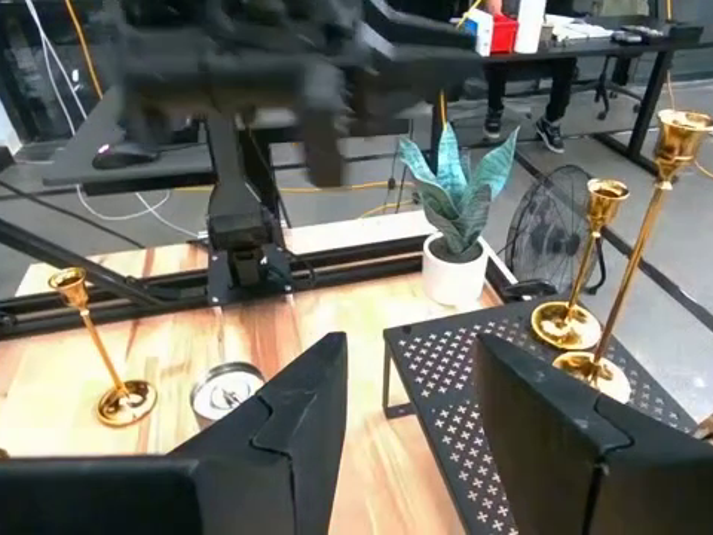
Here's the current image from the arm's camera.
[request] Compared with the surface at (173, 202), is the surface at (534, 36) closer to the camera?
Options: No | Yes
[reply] Yes
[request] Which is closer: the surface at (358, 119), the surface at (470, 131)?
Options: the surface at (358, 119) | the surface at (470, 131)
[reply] the surface at (358, 119)
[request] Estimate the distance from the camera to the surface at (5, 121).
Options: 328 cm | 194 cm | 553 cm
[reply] 328 cm
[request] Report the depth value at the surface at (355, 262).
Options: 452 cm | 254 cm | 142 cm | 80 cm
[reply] 80 cm
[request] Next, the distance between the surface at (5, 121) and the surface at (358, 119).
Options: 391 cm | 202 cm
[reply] 391 cm
